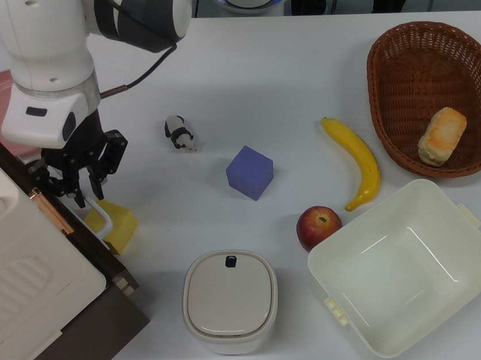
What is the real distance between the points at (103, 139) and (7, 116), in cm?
14.5
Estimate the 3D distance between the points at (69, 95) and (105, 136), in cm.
12.6
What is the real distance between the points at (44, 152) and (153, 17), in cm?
23.6
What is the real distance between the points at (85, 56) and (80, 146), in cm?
11.9
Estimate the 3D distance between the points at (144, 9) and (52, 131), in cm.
16.2
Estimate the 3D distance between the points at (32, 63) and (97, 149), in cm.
17.8
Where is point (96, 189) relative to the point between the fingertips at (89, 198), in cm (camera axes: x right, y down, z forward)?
1.4, -1.2, -1.0
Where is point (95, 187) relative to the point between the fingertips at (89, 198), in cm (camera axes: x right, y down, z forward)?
1.3, -1.6, -1.1
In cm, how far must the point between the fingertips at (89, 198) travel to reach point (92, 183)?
2.4
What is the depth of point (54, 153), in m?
0.641
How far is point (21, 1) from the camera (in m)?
0.471
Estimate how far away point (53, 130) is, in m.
0.542
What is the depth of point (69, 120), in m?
0.561
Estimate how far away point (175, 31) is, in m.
0.574
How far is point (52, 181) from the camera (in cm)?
67.0
